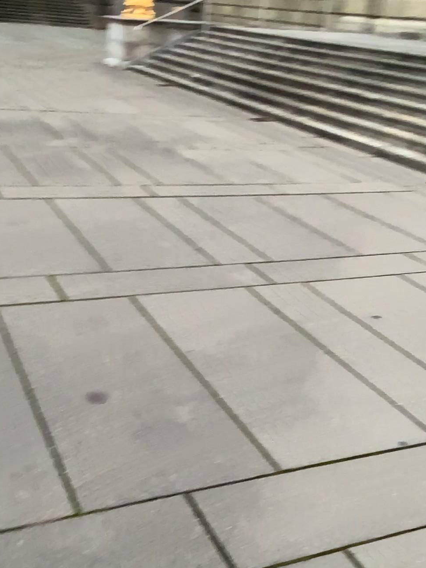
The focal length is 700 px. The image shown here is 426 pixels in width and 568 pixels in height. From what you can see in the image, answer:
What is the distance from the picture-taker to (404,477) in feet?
8.57

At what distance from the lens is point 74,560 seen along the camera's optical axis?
2.04 m

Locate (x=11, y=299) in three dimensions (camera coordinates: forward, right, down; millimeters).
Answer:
(3732, -1078, 83)

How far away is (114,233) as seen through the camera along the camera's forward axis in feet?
16.1

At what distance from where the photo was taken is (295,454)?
2.69 meters

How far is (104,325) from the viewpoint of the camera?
356 centimetres

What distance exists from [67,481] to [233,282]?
2139mm

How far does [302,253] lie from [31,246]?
6.09 feet

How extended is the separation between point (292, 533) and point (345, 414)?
843 mm

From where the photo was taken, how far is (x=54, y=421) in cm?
270

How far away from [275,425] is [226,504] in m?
0.58

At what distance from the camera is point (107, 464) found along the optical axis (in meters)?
2.49

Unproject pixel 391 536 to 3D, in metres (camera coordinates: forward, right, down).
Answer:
(2.29, 0.58, 0.83)

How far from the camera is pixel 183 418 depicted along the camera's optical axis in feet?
9.33

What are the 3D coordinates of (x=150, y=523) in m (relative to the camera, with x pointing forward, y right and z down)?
(2.22, -0.20, 0.77)

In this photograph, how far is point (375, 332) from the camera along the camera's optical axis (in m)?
3.84
